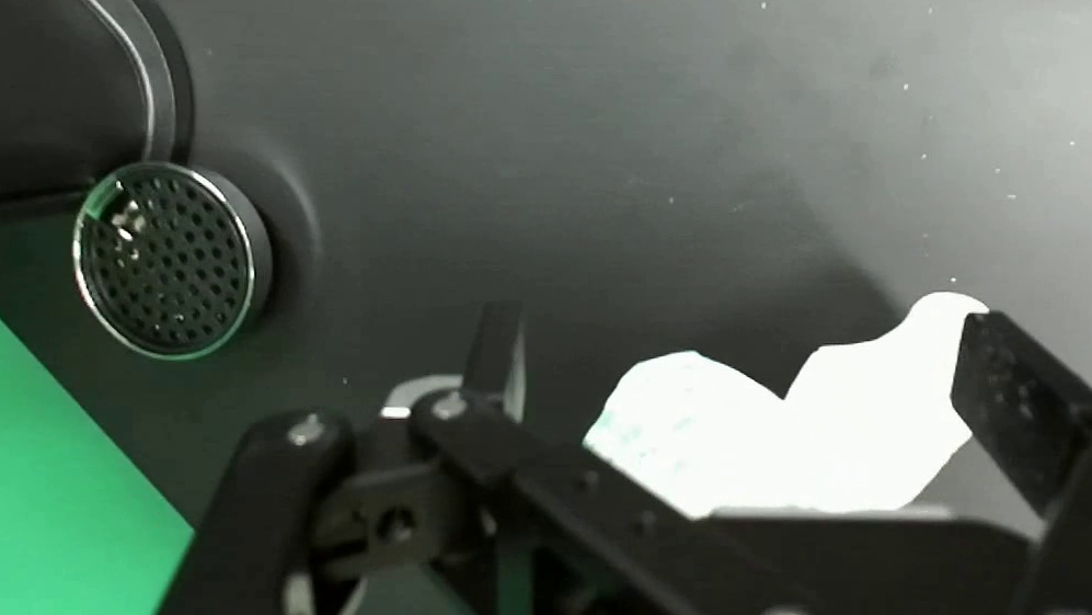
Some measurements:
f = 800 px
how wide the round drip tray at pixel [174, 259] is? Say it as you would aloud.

Four inches.

